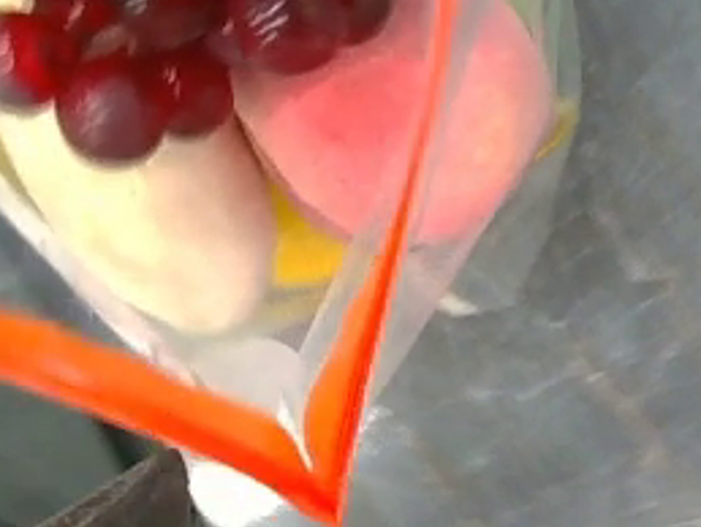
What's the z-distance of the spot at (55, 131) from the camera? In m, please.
Roughly 0.220 m.
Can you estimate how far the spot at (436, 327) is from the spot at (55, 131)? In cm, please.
Roughly 19.2 cm.
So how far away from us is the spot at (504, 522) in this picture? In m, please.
Roughly 0.383 m.
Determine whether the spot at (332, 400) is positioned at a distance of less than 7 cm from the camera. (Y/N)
N.
